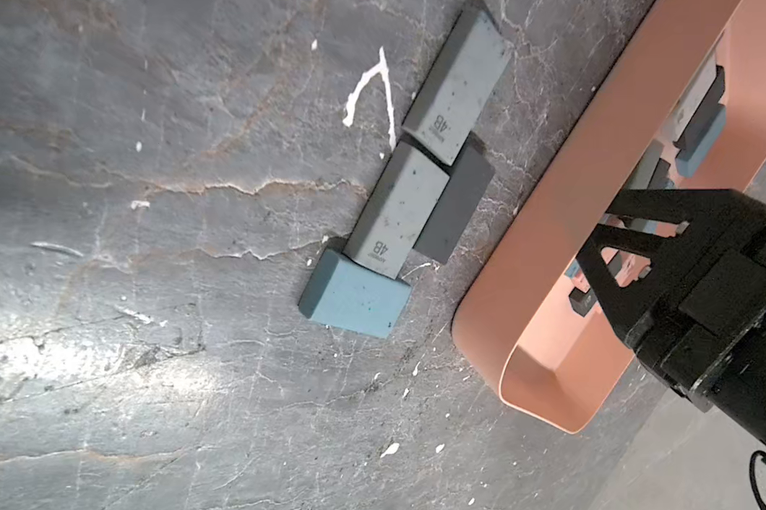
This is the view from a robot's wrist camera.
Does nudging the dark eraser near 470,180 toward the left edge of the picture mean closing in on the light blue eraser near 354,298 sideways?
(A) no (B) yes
B
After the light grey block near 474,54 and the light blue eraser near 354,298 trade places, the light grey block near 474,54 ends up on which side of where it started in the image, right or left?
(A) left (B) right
A
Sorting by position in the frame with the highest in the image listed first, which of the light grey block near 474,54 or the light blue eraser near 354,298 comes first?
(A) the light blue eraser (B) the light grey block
B
